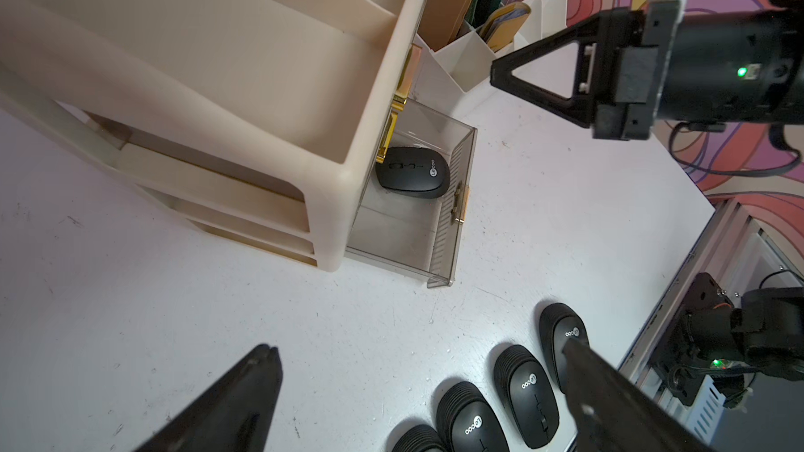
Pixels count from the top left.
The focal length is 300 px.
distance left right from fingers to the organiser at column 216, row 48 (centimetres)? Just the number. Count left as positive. 9.2
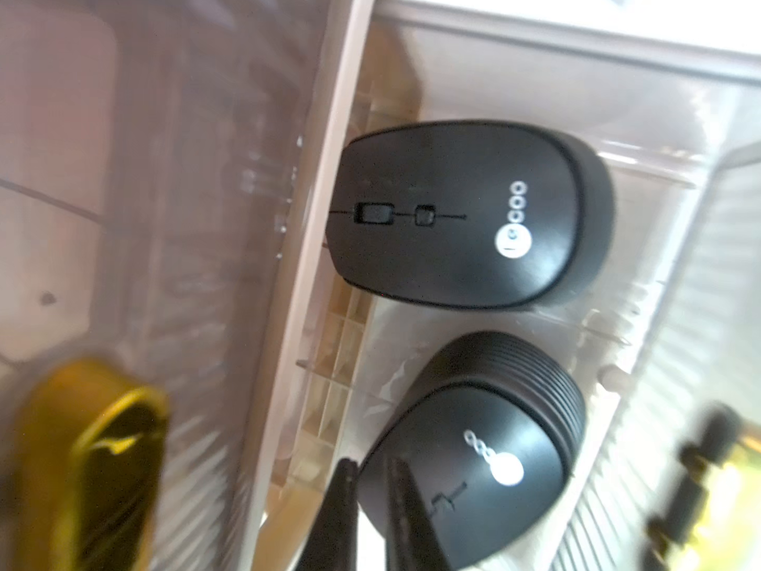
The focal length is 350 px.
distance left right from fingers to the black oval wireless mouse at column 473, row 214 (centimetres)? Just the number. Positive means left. -3.4
